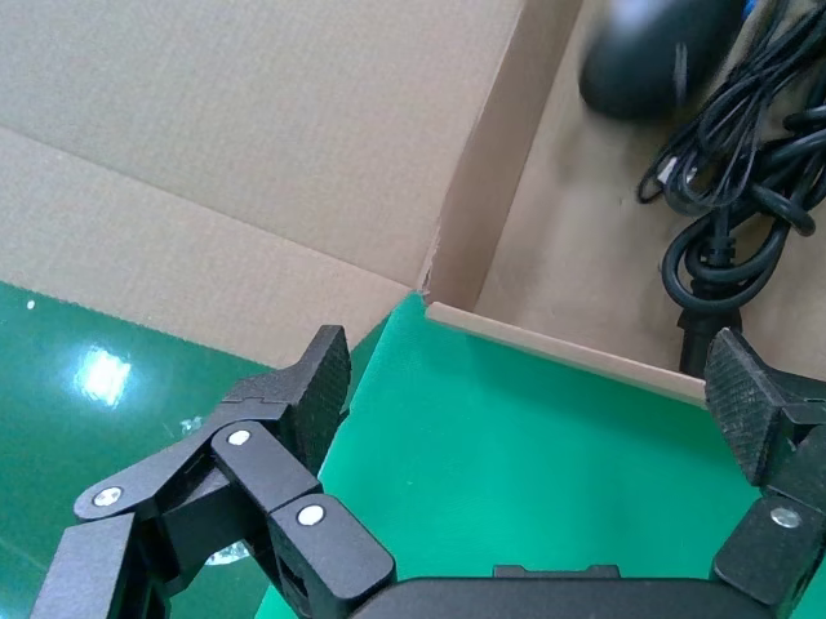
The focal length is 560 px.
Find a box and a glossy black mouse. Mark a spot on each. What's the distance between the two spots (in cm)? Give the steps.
Box: pixel (236, 168), depth ≈ 22.2 cm
Glossy black mouse: pixel (662, 44), depth ≈ 22.2 cm
Offset across the image ≈ 17.6 cm
Depth offset = 22.2 − 22.2 = 0.0 cm
Distance = √(offset across the image² + depth offset²) = √(17.6² + 0.0²) = 17.6 cm
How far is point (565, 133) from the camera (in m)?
0.288
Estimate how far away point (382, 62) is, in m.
0.231
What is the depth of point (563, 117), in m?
0.289
